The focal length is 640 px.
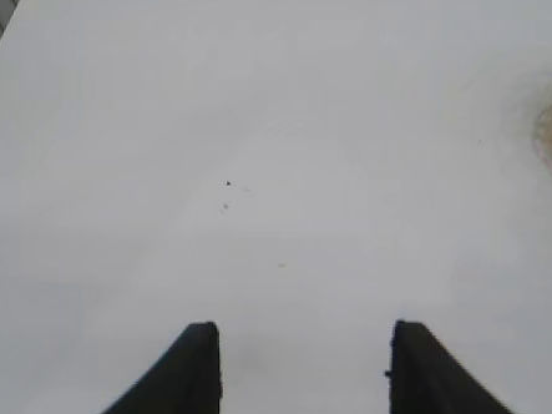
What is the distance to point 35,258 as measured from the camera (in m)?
0.397

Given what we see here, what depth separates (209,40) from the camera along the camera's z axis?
1.705 feet

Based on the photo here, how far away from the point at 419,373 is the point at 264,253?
297 mm

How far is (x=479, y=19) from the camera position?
527mm

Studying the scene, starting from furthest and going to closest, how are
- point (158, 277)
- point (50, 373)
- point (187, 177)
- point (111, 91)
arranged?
1. point (111, 91)
2. point (187, 177)
3. point (158, 277)
4. point (50, 373)

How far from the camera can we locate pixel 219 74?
0.495 metres

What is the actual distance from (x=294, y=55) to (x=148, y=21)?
0.127 meters

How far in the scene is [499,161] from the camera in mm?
432

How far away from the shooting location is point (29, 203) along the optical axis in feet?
1.390

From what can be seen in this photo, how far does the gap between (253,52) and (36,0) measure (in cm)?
20.1

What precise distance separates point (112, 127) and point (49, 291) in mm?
134

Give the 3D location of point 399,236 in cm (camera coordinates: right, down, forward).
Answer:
(7.7, 1.8, 39.7)

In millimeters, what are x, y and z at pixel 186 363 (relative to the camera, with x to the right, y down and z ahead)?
(-14, 24, 101)

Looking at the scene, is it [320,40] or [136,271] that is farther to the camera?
[320,40]

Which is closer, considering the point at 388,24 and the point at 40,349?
the point at 40,349

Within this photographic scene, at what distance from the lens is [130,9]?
550mm

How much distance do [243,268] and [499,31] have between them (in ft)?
0.973

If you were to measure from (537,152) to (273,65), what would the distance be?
205mm

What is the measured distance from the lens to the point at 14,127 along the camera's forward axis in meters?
0.468

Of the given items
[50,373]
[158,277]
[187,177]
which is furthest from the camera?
[187,177]

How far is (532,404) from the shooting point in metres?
0.327

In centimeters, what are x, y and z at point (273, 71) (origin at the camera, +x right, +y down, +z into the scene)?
(-0.2, -10.3, 49.5)

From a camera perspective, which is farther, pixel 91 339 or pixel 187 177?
pixel 187 177
